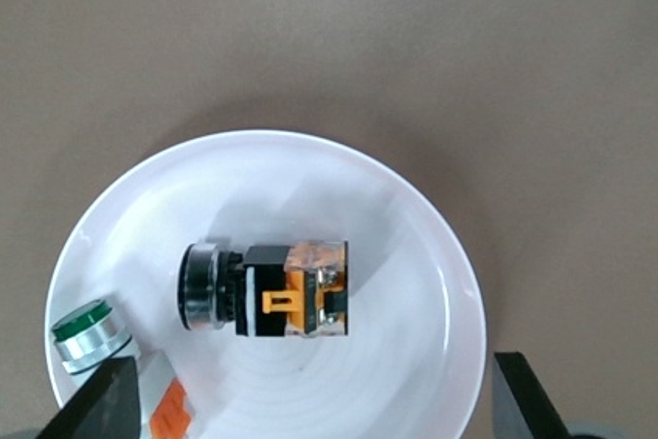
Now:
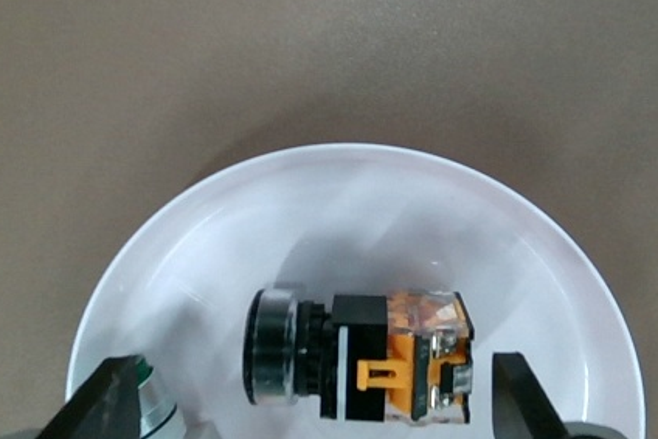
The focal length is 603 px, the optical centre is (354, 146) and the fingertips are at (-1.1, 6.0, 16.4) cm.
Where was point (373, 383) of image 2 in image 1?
[275, 308]
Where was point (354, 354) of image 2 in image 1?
[259, 287]
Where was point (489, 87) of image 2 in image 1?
[366, 83]
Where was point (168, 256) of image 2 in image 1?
[121, 221]
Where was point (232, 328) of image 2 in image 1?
[172, 274]
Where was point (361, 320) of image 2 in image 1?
[264, 262]
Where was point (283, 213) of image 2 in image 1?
[211, 184]
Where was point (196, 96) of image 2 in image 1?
[137, 95]
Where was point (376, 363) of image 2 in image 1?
[276, 293]
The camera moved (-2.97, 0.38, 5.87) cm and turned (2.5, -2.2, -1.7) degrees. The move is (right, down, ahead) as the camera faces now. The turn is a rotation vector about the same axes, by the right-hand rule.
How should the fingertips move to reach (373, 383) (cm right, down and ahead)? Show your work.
In image 1: (275, 308)
Lens distortion: small
Corrected for the turn = (275, 308) rotated by (-2.5, 2.2, 1.7) degrees = (292, 334)
Parallax in x = 292 - 373 = -81 px
Pixels from centre = 292 - 354 = -62 px
Depth = (focal length × move right - pixels from centre × move ahead) / parallax = (603 × (-2.97) - (-62) × 5.87) / (-81) = (-1790.91 - (-363.94)) / (-81) = -1426.97 / (-81) = 17.6 cm
Right of the camera = (x - centre x) × depth / focal length = (373 - 354) × 17.6 / 603 = 0.6 cm
Down from the camera = (y - centre y) × depth / focal length = (383 - 146) × 17.6 / 603 = 6.9 cm
Offset = (right, down, depth) - fingertips = (0.6, 6.9, 17.6) - (-1.1, 6.0, 16.4) = (1.7, 0.9, 1.2) cm
Is that point where the fingertips would close? maybe
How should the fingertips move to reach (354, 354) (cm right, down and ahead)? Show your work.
In image 1: (259, 287)
Lens distortion: small
Corrected for the turn = (259, 287) rotated by (-2.5, 2.2, 1.7) degrees = (277, 312)
Parallax in x = 277 - 354 = -77 px
Pixels from centre = 277 - 354 = -77 px
Depth = (focal length × move right - pixels from centre × move ahead) / parallax = (603 × (-2.97) - (-77) × 5.87) / (-77) = (-1790.91 - (-451.99)) / (-77) = -1338.92 / (-77) = 17.4 cm
Right of the camera = (x - centre x) × depth / focal length = (354 - 354) × 17.4 / 603 = 0.0 cm
Down from the camera = (y - centre y) × depth / focal length = (354 - 146) × 17.4 / 603 = 6.0 cm
Offset = (right, down, depth) - fingertips = (0.0, 6.0, 17.4) - (-1.1, 6.0, 16.4) = (1.1, 0.0, 1.0) cm
Is that point where the fingertips would close? maybe
